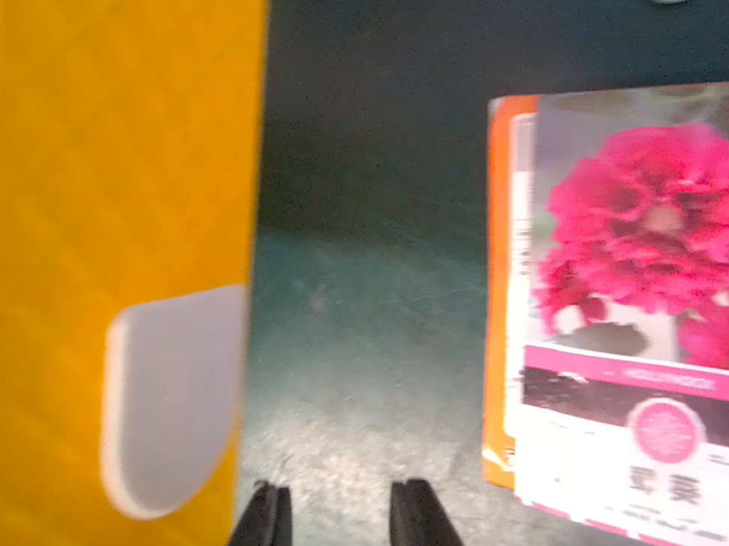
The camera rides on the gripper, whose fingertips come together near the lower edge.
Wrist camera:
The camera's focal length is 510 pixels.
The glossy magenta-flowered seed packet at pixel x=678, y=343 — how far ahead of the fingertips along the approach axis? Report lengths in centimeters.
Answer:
About 10.5 centimeters
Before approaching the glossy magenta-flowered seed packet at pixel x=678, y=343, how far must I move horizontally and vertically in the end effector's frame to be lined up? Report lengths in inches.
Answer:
Right: 5.4 inches, down: 1.6 inches
